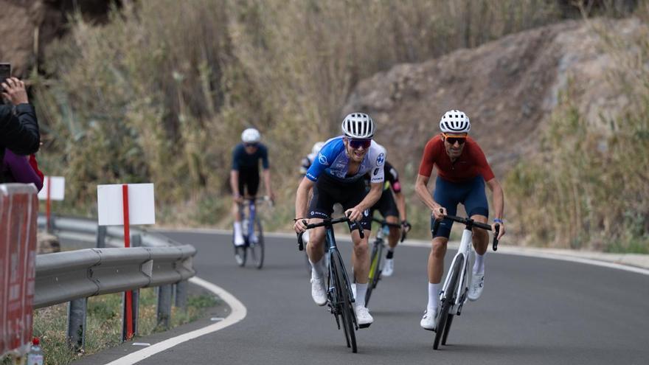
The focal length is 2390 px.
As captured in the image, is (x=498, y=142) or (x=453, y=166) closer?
(x=453, y=166)

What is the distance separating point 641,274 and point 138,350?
44.7ft

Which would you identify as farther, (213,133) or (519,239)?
(213,133)

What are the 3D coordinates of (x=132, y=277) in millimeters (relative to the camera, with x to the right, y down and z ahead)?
(-1614, 799, 20062)

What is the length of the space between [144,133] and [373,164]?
42997 millimetres

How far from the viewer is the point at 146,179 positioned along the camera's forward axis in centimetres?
6487

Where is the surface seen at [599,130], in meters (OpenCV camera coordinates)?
(5.05, -0.96, 43.75)

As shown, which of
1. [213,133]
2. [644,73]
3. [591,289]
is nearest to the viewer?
[591,289]

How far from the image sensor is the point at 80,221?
139 feet

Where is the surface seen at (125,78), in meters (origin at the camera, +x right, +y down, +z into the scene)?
(-5.50, -2.87, 65.81)

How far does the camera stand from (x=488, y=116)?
184 feet

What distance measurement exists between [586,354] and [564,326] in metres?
3.82

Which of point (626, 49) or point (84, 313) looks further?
point (626, 49)

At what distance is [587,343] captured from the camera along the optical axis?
19937 millimetres

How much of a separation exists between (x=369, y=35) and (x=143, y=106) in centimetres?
719

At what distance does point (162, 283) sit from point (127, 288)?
197cm

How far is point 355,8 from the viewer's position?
60.9 metres

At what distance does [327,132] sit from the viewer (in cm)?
5859

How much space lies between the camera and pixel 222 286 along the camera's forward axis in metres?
30.7

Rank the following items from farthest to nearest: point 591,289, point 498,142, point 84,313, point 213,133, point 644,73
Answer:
point 213,133 → point 498,142 → point 644,73 → point 591,289 → point 84,313

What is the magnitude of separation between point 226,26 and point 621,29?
18689 millimetres

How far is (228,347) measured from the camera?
1892cm

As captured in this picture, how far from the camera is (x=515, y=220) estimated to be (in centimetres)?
4387
